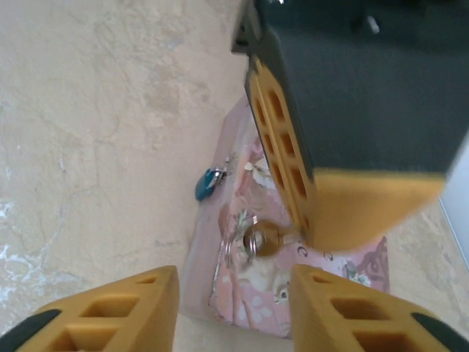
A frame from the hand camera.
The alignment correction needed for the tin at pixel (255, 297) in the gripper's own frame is 1.4 cm to the right and 9.8 cm down.
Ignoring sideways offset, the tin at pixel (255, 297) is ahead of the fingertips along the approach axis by 7.5 cm.
